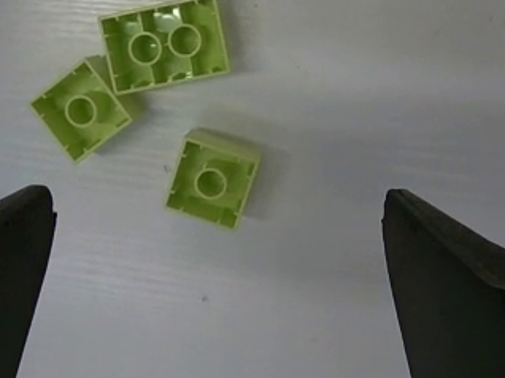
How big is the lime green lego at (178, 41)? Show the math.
True span: about 4.6 cm
Edges: (108, 56), (223, 33)
Span in pixels = sqrt((223 - 108)^2 + (56 - 33)^2) = 117 px
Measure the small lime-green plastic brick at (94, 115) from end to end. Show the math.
True span: about 3.1 cm
Edges: (64, 78), (112, 137)
Span in pixels = sqrt((112 - 64)^2 + (137 - 78)^2) = 76 px
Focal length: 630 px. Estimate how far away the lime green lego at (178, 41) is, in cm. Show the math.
Distance = focal length * true span / span in pixels = 630 * 4.6 / 117 = 24.8 cm
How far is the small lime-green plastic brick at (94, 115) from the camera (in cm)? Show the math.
Distance = focal length * true span / span in pixels = 630 * 3.1 / 76 = 25.7 cm
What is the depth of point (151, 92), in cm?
26.9
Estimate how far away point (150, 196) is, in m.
0.28
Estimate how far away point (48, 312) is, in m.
0.29
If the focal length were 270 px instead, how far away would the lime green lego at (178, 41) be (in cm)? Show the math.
Distance = focal length * true span / span in pixels = 270 * 4.6 / 117 = 10.6 cm
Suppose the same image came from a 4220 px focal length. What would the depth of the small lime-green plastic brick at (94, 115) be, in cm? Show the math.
Distance = focal length * true span / span in pixels = 4220 * 3.1 / 76 = 172.1 cm
